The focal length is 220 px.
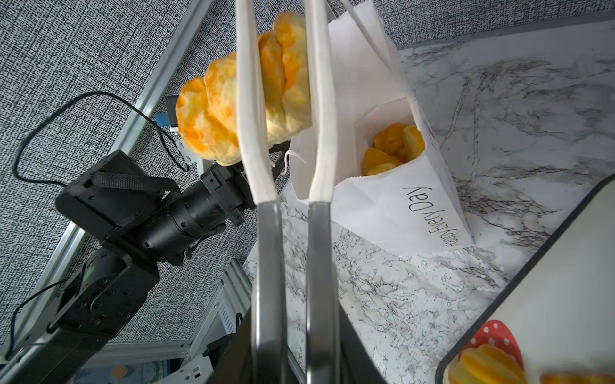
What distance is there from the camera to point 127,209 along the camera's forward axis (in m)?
0.206

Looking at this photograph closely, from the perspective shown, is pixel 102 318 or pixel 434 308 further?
pixel 434 308

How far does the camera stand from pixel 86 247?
47.6cm

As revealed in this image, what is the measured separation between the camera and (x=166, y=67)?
45.3 centimetres

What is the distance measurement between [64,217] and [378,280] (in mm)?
637

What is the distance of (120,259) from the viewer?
22.1cm

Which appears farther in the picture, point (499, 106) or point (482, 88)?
point (482, 88)

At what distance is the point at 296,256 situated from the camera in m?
0.531

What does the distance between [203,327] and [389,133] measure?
74.2 centimetres

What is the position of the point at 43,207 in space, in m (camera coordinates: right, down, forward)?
(-0.504, 0.044, 0.424)

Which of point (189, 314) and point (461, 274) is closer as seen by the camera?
point (461, 274)

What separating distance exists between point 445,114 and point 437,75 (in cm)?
10.2

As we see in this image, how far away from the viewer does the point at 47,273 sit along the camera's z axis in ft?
1.411

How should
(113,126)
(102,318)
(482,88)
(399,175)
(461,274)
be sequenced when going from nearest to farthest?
(399,175) < (102,318) < (461,274) < (482,88) < (113,126)

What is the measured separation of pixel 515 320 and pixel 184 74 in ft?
2.292

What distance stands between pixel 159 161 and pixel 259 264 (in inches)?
21.79

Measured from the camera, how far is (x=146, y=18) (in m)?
0.431

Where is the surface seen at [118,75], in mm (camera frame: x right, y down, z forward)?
(-361, -206, 431)

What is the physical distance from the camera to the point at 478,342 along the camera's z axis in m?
0.270

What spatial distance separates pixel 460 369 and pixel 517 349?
0.070m

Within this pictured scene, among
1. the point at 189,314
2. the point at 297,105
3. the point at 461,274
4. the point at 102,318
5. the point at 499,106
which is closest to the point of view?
the point at 297,105

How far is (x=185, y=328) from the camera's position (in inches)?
26.77

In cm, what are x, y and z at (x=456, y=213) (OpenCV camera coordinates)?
(16.3, 2.8, 22.1)
